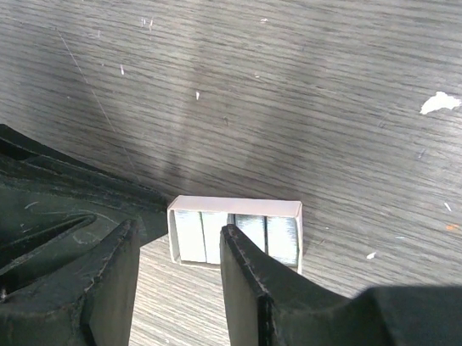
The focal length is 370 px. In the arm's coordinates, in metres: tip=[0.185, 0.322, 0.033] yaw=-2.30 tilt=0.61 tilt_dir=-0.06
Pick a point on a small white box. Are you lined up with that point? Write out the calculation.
Small white box: pixel (268, 219)
Where the gripper would land if lowered vertically: (186, 223)
Error right in the image: about 0.034 m
Error up in the image: about 0.007 m
Image right, in the arm's axes = (cos(yaw), sin(yaw)) = (cos(-2.30), sin(-2.30)) = (-0.666, -0.746)
Image up, in the arm's axes = (-sin(yaw), cos(yaw)) = (0.746, -0.666)
Move = error right * image right + error up * image up = 0.034 * (-0.666, -0.746) + 0.007 * (0.746, -0.666) = (-0.017, -0.030) m
New position = tip + move = (0.185, 0.322) + (-0.017, -0.030) = (0.168, 0.292) m
Distance to move = sqrt((-0.017)^2 + (-0.030)^2) = 0.034 m
Lined up (within 0.02 m)? 0.034 >= 0.02, so no
